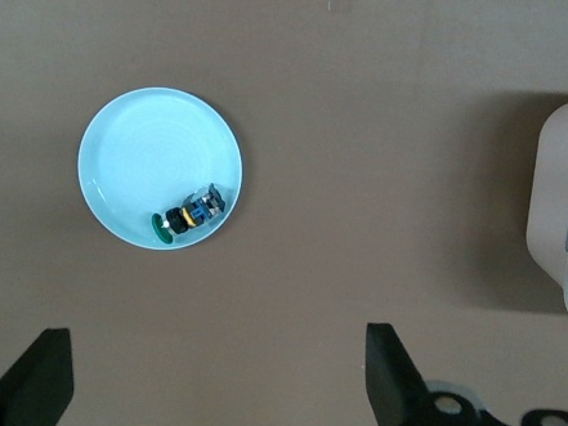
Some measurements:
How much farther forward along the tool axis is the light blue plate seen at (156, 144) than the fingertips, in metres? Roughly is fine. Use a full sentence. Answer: In the pointing direction, the distance still to close between the jaws and the light blue plate seen at (156, 144) is 0.41 metres.
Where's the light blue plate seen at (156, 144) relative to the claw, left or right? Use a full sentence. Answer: Relative to the end effector, the light blue plate seen at (156, 144) falls on the left.
